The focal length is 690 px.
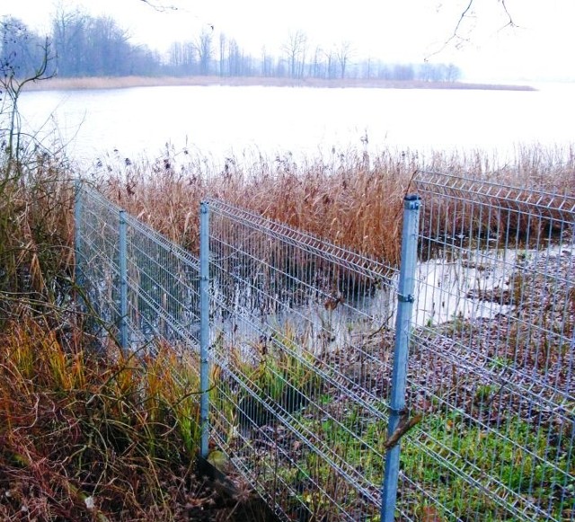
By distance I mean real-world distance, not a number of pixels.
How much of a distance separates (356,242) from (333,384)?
5.39 metres

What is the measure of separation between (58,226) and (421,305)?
11.5 ft

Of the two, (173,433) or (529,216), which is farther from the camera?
(173,433)

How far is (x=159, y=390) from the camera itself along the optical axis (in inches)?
150

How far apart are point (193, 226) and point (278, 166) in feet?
6.88

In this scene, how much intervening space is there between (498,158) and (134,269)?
27.7 ft

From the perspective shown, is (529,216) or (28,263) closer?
(529,216)

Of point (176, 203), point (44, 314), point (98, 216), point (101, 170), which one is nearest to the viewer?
point (44, 314)

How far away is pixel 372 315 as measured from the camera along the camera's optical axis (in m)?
2.59

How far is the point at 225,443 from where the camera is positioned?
3.65 meters

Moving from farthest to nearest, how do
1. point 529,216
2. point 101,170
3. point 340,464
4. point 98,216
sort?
point 101,170 → point 98,216 → point 340,464 → point 529,216

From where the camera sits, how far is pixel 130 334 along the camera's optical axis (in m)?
4.70

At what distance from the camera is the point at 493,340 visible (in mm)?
4840

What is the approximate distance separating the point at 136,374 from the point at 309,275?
5.60ft

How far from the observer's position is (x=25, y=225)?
19.2ft

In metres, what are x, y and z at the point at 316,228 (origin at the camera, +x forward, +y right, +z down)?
(8.18, 0.35, -0.38)

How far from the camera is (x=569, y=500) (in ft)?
10.3

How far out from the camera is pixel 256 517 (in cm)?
330

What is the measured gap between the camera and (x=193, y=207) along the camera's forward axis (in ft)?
26.9

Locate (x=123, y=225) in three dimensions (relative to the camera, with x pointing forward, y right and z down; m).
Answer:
(4.50, -1.07, -0.23)

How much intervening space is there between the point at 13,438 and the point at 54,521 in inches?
18.3

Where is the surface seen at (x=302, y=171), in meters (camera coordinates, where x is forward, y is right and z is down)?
(9.98, 0.21, -1.30)
